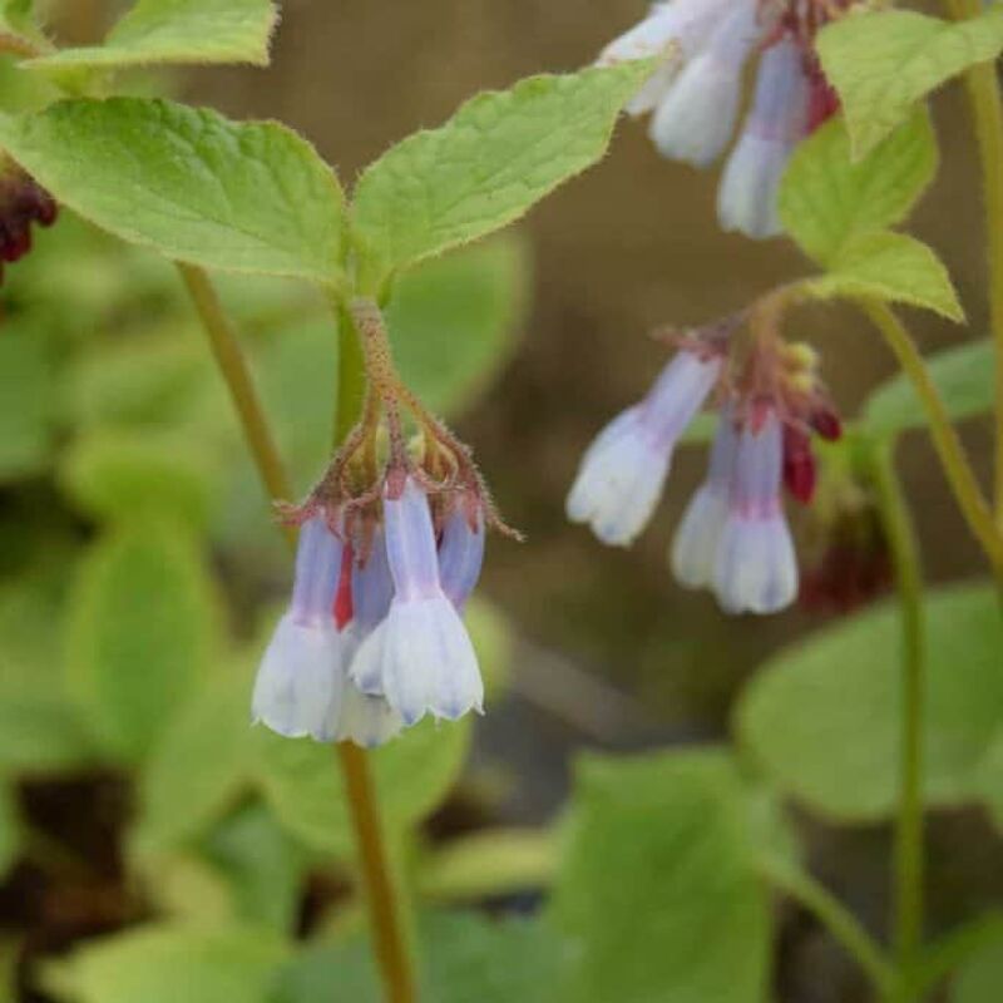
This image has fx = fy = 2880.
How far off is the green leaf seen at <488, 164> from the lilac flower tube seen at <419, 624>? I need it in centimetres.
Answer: 3.1
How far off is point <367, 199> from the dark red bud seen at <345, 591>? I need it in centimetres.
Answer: 2.6
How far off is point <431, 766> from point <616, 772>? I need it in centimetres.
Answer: 4.4
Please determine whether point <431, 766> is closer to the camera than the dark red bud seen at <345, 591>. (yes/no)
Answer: no
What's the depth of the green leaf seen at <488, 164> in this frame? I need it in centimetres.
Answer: 18.9
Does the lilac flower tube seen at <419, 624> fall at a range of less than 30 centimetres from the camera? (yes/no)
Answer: yes
